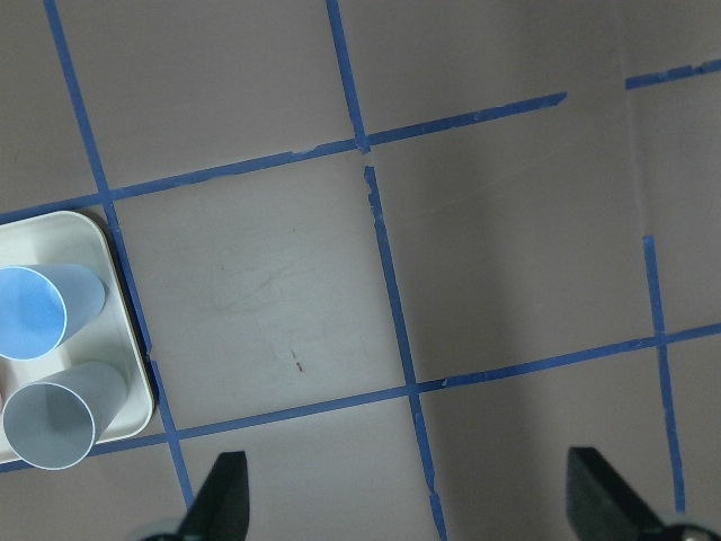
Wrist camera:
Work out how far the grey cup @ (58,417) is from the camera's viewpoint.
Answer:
about 0.473 meters
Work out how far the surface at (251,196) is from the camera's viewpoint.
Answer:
about 0.477 meters
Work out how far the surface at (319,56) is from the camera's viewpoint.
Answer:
about 0.456 meters
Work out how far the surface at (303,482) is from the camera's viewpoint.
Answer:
about 0.524 meters
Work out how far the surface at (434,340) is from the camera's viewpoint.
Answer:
about 0.499 meters
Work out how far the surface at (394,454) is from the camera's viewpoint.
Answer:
about 0.519 meters
